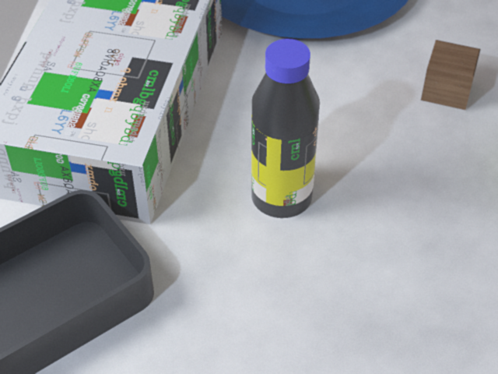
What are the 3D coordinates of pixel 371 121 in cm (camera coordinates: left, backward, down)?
(-10.4, -75.1, -5.5)

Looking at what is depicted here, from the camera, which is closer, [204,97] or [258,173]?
[258,173]

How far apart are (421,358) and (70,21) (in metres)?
0.39

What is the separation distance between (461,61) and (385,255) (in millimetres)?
194

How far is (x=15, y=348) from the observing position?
0.56 meters

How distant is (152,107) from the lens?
2.185 feet

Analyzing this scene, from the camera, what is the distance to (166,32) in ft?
2.38

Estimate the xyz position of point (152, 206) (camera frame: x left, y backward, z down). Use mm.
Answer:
(73, -674, 15)

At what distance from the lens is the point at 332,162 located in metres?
0.72

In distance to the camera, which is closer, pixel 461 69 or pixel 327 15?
pixel 461 69

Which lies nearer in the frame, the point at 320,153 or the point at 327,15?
the point at 320,153

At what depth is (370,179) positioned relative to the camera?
707mm

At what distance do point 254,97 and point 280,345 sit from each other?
0.17m

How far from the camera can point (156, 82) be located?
0.69 m

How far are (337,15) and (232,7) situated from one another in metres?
0.10

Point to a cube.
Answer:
(450, 74)

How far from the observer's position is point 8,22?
5.949 feet

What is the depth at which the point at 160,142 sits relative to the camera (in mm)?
666
